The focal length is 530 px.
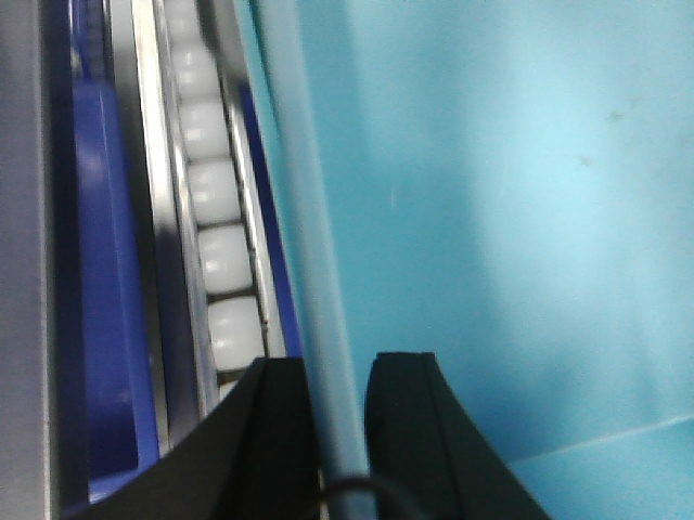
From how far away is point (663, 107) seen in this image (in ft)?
0.649

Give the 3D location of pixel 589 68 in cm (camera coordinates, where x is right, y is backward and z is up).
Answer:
(9.3, -19.7, 6.1)

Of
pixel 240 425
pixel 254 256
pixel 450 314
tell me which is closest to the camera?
pixel 240 425

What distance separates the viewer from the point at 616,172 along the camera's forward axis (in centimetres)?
19.5

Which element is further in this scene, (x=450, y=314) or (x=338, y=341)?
(x=450, y=314)

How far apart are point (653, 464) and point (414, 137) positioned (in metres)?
0.143

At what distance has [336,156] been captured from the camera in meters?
0.191

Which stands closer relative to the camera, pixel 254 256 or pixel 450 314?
pixel 450 314

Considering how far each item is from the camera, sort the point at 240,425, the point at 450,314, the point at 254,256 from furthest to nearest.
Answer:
the point at 254,256 > the point at 450,314 > the point at 240,425

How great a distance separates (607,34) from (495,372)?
13.0cm

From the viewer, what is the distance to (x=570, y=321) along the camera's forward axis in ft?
0.633

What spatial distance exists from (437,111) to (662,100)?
0.273ft

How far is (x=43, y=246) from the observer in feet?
0.779

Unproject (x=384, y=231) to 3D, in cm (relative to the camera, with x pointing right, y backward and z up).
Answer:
(1.8, -19.2, 0.2)

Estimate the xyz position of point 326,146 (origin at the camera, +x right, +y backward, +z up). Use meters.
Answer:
(-0.003, -0.190, 0.032)

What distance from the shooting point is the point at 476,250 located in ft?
0.630

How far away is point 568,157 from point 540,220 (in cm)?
2.5

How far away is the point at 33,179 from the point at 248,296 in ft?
0.367

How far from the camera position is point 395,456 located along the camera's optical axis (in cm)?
7.7

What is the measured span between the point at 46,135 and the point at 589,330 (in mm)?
249

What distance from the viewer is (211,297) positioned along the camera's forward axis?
26.3cm

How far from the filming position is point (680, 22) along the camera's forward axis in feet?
0.656
